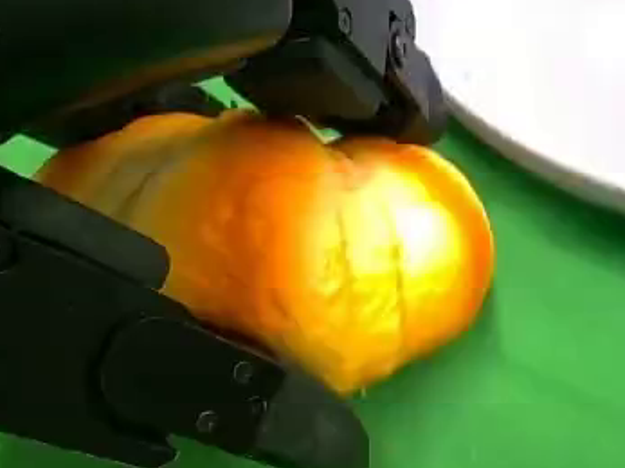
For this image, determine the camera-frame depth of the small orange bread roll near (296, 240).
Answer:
About 12.1 centimeters.
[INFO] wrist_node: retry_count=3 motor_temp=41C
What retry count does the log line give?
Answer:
The log line gives a retry count of 3.
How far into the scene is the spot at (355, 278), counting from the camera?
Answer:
About 12.9 centimeters.
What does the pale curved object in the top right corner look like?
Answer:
The edge of a white plate
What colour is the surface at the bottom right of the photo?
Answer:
Green
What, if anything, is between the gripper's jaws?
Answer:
A rounded, orange-yellow object that looks like a bread roll is between the jaws.
